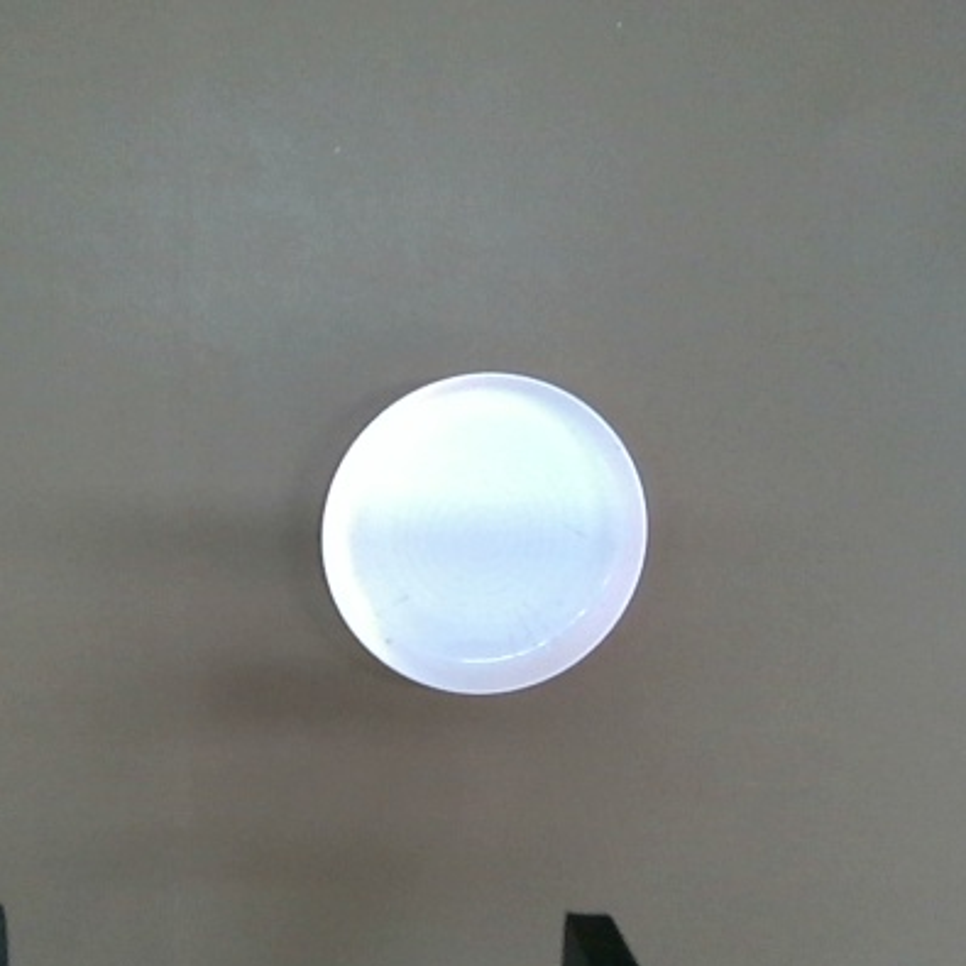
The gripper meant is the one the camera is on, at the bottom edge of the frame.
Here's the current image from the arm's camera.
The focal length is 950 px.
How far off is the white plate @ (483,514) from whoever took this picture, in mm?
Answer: 552
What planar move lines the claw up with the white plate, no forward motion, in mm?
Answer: right 89 and up 59
